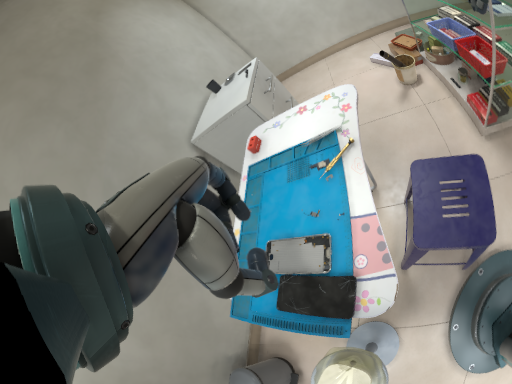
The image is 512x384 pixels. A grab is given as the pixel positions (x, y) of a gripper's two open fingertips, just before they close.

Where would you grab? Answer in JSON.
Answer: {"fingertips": [[254, 155], [262, 136]]}

